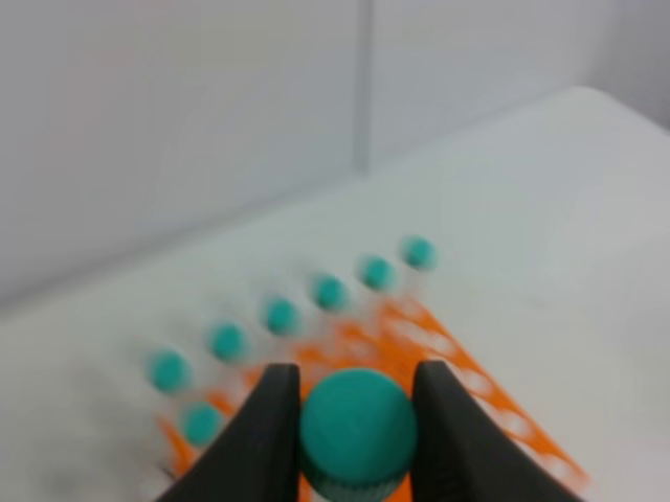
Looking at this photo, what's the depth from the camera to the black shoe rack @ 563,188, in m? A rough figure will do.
not visible
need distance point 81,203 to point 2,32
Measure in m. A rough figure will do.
approximately 0.15 m
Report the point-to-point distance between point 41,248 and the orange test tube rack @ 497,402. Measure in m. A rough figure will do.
approximately 0.38 m
